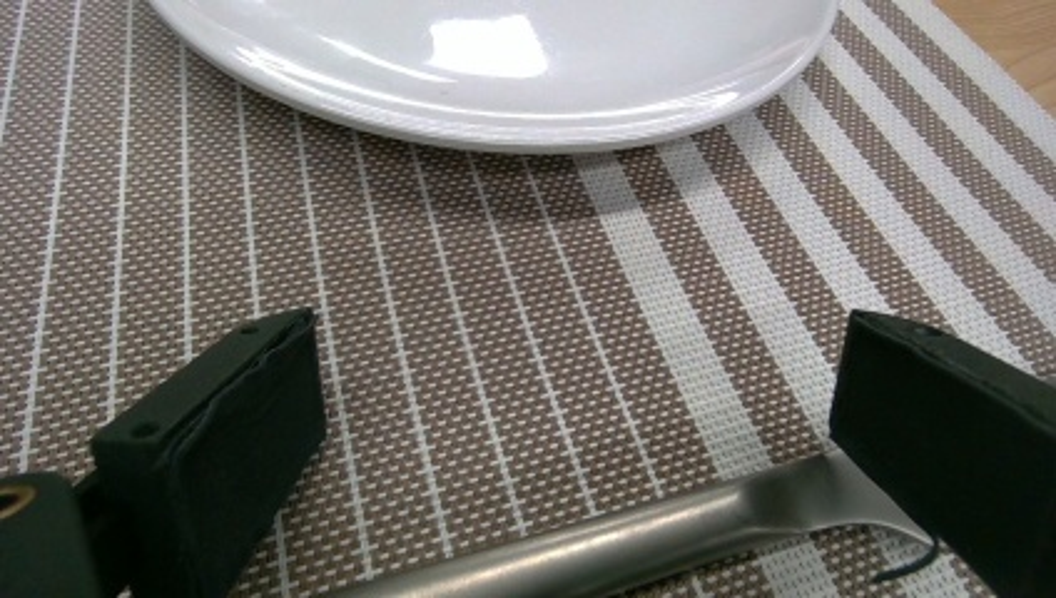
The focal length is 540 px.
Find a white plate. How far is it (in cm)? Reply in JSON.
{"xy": [496, 75], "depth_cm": 14.3}
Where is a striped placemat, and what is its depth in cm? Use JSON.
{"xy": [584, 305], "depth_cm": 11.5}
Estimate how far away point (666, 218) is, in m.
0.13
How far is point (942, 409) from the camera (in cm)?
6.8
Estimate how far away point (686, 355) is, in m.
0.11
